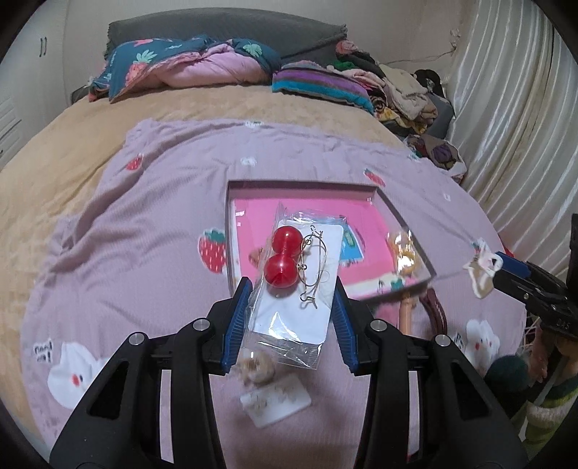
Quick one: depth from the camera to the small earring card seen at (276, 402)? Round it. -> From the viewpoint of this photo, the small earring card seen at (276, 402) is 7 in away.
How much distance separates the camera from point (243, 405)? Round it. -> Along the camera's viewing axis, point (243, 405) is 7 in out.
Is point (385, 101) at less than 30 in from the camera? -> no
